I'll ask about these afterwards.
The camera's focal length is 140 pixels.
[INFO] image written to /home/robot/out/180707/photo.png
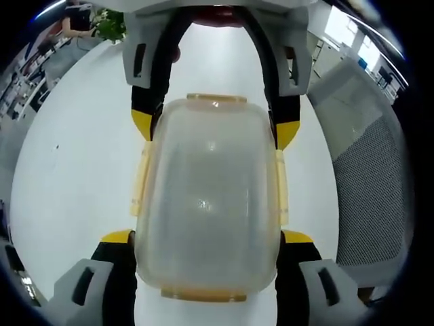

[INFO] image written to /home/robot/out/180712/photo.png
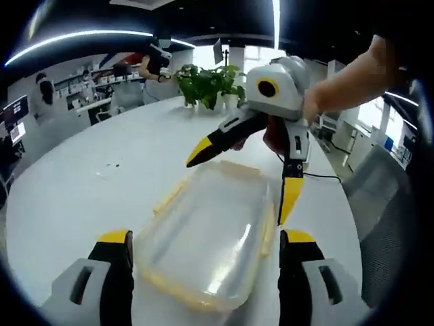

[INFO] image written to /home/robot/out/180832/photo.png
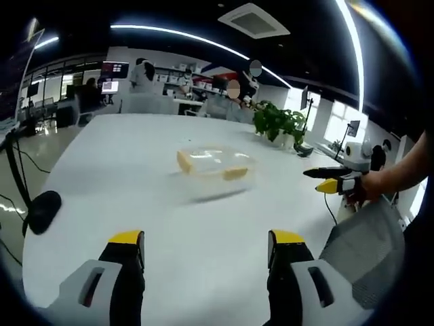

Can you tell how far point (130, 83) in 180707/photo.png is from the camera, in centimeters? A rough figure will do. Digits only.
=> 8
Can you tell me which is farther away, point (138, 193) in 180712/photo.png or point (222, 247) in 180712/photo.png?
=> point (138, 193) in 180712/photo.png
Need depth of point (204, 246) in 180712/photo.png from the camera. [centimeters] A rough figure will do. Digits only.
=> 17
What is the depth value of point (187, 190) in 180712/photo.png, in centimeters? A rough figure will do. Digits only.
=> 26
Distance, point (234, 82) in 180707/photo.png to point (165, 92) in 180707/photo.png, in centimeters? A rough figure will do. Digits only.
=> 20
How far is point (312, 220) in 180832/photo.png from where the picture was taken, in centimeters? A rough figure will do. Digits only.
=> 28
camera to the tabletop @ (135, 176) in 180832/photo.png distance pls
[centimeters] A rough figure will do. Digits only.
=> 30
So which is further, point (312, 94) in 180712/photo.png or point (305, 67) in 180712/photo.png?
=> point (312, 94) in 180712/photo.png
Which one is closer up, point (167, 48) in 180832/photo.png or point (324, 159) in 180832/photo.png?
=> point (324, 159) in 180832/photo.png
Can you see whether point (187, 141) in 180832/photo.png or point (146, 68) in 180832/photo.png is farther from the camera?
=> point (146, 68) in 180832/photo.png
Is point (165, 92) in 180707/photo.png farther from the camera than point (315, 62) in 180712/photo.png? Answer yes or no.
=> no
